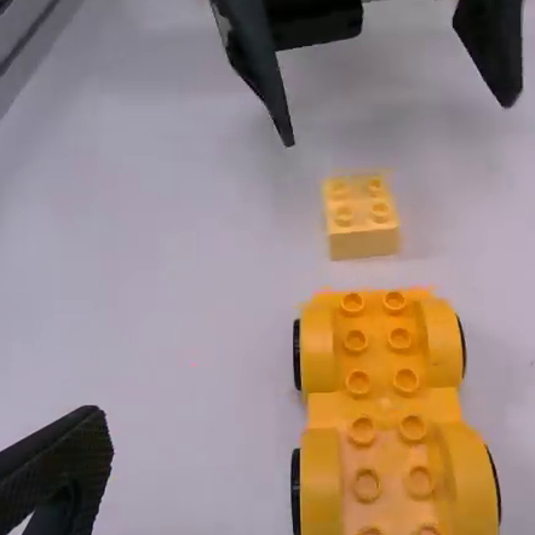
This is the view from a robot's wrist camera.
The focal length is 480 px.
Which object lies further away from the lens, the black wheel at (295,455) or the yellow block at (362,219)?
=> The yellow block, by depth.
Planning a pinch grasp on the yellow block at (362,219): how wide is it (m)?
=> Probably around 0.032m.
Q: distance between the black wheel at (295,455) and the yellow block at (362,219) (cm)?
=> They're about 10.6cm apart.
